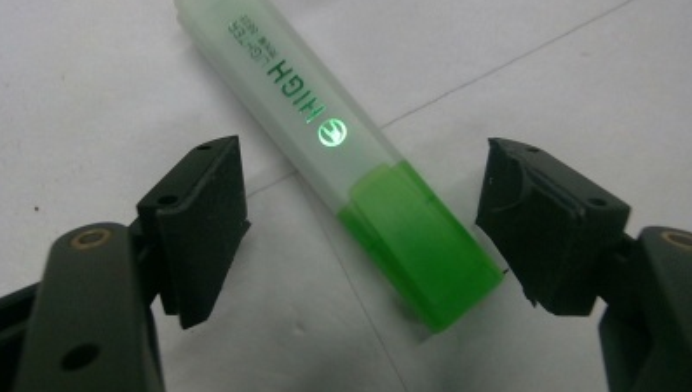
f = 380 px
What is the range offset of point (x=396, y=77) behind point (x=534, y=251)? Depth difference is 32 millimeters.
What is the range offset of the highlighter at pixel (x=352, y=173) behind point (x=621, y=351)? Depth difference is 29 millimeters.
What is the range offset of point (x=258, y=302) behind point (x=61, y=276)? Depth difference is 44 millimeters.
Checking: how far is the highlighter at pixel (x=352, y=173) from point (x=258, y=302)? About 45 millimeters.
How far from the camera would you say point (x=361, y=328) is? I'd say 104 millimeters.
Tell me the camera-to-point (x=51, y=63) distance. Estimated at 119 millimeters.
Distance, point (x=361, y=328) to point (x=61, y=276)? It comes to 71 millimeters.
